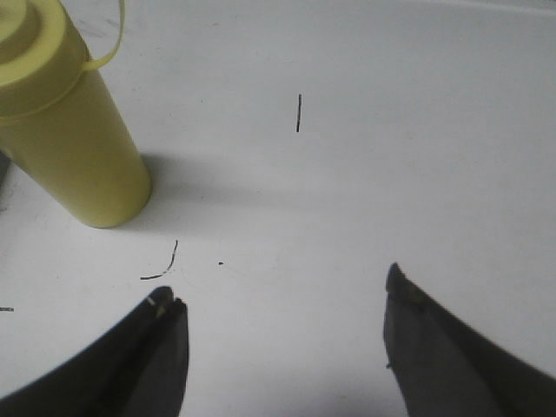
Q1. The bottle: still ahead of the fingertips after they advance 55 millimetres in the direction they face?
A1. Yep

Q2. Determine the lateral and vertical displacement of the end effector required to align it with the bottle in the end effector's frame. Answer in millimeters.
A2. 106 millimetres to the left, then 27 millimetres up

